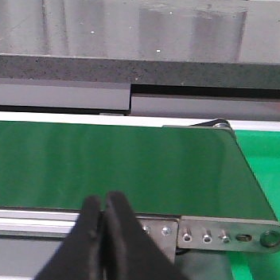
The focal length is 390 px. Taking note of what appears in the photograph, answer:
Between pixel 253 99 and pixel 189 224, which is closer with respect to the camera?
pixel 189 224

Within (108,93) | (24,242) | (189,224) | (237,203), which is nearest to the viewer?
(189,224)

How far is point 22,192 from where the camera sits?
0.317 m

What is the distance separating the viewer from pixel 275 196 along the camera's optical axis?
0.457m

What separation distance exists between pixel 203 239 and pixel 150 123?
0.316 m

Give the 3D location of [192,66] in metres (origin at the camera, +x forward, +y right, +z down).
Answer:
(0.581, 0.076, -0.108)

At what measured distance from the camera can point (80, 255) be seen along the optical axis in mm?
81

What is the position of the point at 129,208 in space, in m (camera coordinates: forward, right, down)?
(0.101, -0.003, 0.017)

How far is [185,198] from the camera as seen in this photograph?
32.7 cm

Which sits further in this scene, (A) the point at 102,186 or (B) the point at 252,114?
(B) the point at 252,114

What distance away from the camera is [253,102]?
0.630m

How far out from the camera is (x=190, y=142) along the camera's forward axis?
412 millimetres

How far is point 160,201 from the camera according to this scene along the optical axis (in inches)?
12.68

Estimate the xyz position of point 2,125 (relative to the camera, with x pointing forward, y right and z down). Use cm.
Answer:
(41.7, -15.0, -1.5)

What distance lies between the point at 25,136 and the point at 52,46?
0.259 m

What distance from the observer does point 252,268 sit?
361 millimetres

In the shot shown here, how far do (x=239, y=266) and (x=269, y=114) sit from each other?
367 millimetres

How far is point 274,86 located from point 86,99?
0.283m

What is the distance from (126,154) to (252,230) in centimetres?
13.3

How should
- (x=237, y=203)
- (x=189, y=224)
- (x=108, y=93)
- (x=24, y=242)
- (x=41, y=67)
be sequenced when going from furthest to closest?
(x=108, y=93) → (x=41, y=67) → (x=24, y=242) → (x=237, y=203) → (x=189, y=224)

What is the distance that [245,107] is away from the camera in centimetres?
63.3

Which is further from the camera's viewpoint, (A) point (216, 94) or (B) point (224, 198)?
(A) point (216, 94)
